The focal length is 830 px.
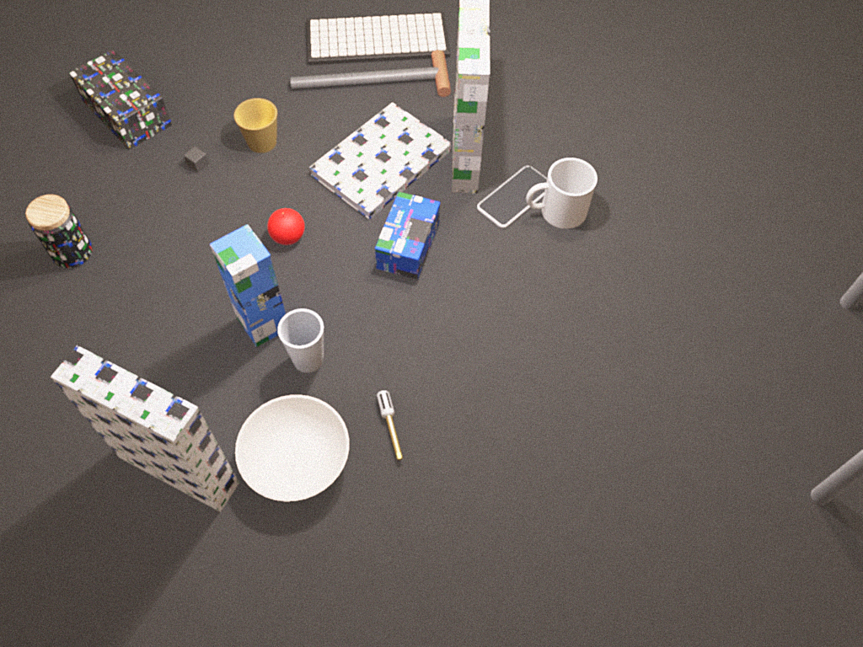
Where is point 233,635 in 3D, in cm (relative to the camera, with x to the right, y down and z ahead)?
(-28.0, 44.3, 117.5)

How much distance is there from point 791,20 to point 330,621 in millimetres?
1595

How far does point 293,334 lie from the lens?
4.468 feet

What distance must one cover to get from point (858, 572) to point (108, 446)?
116.4cm

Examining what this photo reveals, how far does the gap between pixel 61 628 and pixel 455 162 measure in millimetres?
981

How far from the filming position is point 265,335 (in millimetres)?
1397

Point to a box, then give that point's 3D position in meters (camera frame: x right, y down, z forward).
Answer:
(148, 427), at (-0.351, 0.129, 1.027)

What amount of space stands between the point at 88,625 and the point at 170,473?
0.782ft

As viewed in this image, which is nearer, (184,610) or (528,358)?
(184,610)

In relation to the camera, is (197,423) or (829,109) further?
(829,109)

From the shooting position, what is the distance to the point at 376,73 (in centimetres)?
170.7

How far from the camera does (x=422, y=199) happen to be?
1.495 metres

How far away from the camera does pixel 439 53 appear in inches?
68.42

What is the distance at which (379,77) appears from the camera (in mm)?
1707

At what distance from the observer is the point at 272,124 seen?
5.146 ft

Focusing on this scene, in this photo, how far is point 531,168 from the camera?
160.8 centimetres

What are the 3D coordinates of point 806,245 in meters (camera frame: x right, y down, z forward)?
(0.695, -0.144, 1.535)

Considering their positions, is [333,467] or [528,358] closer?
[333,467]
